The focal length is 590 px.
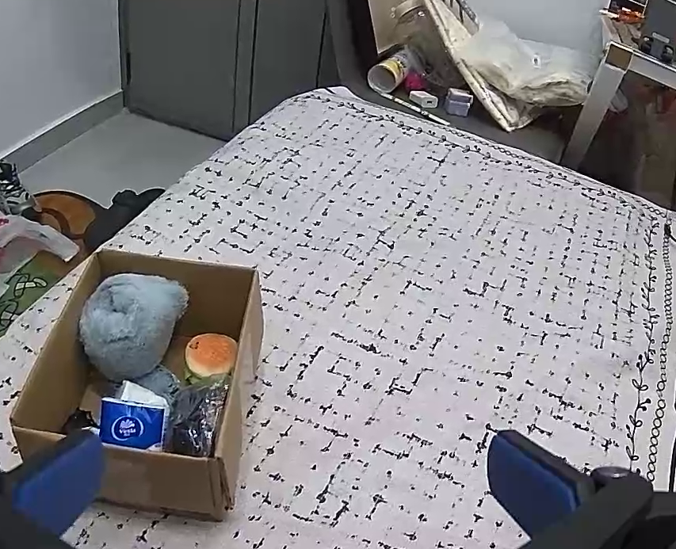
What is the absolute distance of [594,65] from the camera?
1.105 metres

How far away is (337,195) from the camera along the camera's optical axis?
767mm

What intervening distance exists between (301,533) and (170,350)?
0.717ft

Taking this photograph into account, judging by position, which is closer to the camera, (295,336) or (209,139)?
(295,336)

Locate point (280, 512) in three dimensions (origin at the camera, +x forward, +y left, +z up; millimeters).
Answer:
(433, 43, -185)

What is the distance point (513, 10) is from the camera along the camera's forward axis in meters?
1.245

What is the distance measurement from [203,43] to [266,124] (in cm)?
92.7

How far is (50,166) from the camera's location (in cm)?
157.8

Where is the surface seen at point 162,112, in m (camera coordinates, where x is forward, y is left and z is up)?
(1.859, 0.578, 0.544)

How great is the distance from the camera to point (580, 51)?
113.7cm

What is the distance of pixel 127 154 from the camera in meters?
1.683

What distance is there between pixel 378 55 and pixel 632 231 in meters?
0.608

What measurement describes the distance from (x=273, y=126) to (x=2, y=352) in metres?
0.546

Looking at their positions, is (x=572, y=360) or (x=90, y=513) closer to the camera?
(x=90, y=513)

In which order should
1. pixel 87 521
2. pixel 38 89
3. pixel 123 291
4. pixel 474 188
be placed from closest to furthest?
pixel 87 521 → pixel 123 291 → pixel 474 188 → pixel 38 89

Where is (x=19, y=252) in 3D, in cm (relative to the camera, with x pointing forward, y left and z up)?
(120.6, 72.3, 5.5)

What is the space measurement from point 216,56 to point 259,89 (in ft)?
0.562

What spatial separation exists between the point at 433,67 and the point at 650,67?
473mm

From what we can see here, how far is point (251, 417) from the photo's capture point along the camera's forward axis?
50.6 cm

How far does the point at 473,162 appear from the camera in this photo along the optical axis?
0.885 meters

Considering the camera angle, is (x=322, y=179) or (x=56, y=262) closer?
(x=322, y=179)

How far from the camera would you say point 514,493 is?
4.75 inches

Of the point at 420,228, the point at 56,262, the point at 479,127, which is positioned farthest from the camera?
the point at 56,262
